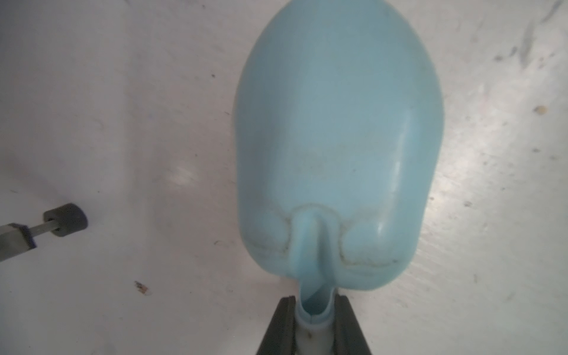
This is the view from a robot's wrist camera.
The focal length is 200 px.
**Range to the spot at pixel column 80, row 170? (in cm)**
10.8 centimeters.

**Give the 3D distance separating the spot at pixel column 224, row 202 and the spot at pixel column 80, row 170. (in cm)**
8.6 centimeters.

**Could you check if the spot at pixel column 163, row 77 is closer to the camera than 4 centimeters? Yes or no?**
No.

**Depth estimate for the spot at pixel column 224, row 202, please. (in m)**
0.095 meters.

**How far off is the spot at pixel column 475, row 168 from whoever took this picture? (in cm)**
6.9 centimeters.

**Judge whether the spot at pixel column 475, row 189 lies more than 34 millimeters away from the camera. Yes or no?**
Yes.

